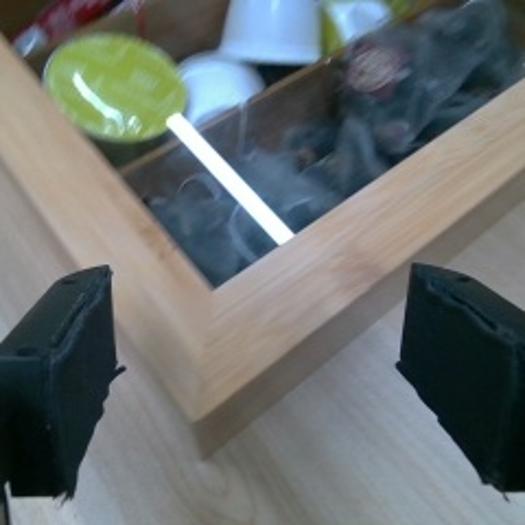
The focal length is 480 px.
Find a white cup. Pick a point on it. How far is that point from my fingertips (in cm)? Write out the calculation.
Where the fingertips would meet: pixel (255, 290), depth: about 11.2 cm
White cup: pixel (272, 27), depth: about 20.0 cm
Ahead = object depth - fingertip depth = 20.0 - 11.2 = 8.8 cm
Right of the fingertips: about 1.4 cm
Down from the fingertips: about -10.6 cm
Distance = sqrt(ahead^2 + right^2 + down^2) = sqrt(8.8^2 + 1.4^2 + (-10.6)^2) = 13.8 cm
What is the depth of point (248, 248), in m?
0.16
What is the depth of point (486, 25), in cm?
19.3
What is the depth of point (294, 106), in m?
0.18
